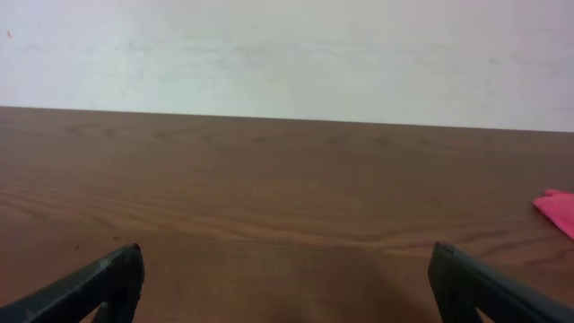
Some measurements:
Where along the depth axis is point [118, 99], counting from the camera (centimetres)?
That's 65 cm.

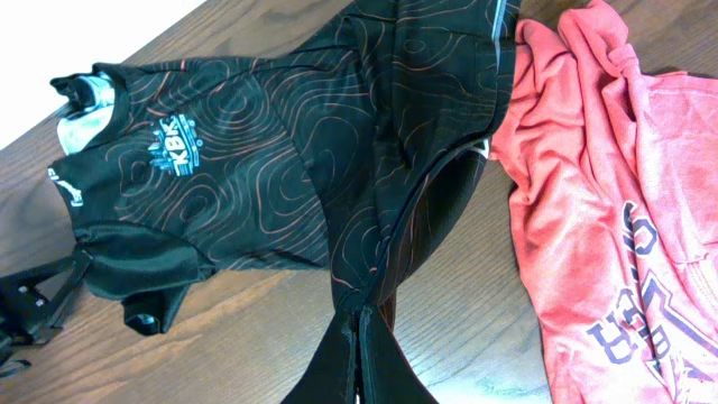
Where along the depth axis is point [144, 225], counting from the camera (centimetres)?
That's 42 cm.

